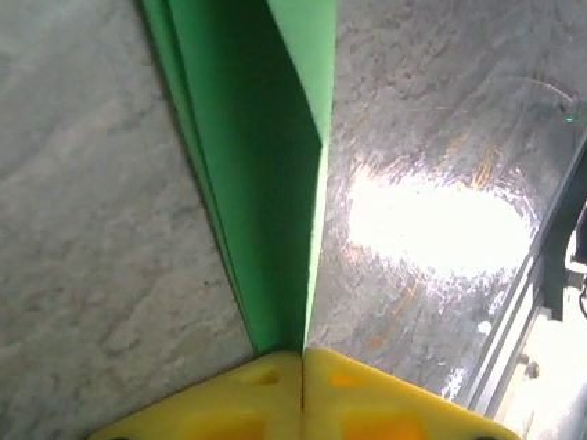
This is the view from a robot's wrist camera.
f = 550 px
which one is more distant pixel (326, 193) or pixel (162, 309)
Tell me briefly. Pixel (326, 193) sits farther back.
Quick one: pixel (191, 154) or pixel (341, 226), which is farther out from the camera? Tell me briefly. Pixel (341, 226) is further away.
Estimate the camera's range to pixel (154, 421). Tell me briefly. I'd estimate 2.7 inches.
